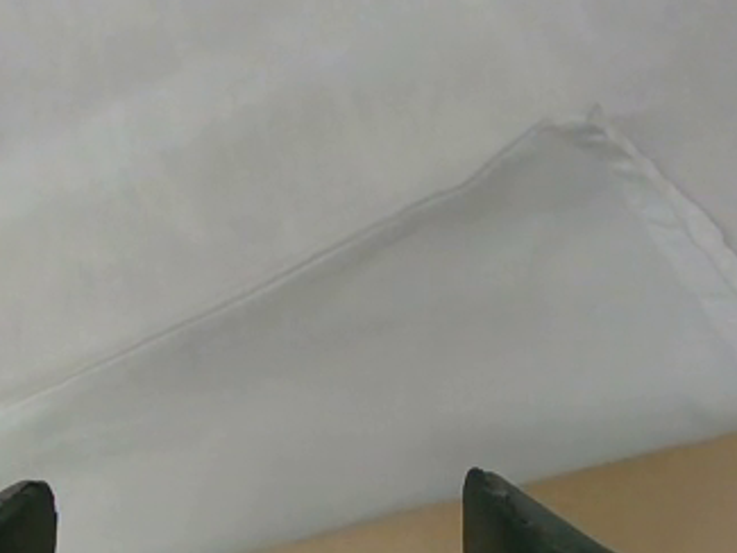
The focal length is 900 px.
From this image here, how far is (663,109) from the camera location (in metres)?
0.246

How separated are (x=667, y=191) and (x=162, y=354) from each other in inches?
6.10

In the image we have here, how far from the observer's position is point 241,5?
27.9cm

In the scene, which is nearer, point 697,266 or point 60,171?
point 697,266

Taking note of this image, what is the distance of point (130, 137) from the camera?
28.8cm

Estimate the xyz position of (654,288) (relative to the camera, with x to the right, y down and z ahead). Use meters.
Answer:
(0.075, 0.004, 0.244)

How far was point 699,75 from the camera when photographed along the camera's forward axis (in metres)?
0.244

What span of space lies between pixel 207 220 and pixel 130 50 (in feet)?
0.200

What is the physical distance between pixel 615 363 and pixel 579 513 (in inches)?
1.69

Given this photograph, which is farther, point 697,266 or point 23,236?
point 23,236

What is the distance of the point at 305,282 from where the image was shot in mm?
270

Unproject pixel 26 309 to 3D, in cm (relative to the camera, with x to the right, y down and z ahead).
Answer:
(-11.7, 1.1, 29.7)

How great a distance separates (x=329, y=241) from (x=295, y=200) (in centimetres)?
1.6

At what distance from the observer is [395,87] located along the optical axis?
265mm

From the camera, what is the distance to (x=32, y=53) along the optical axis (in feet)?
0.984

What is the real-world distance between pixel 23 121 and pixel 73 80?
23mm

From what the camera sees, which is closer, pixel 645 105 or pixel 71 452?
pixel 645 105

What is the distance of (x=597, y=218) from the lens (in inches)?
9.80

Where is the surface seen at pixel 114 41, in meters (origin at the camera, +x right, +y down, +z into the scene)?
(-0.082, -0.075, 0.291)

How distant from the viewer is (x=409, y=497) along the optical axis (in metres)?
0.261

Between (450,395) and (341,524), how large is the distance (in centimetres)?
5.2
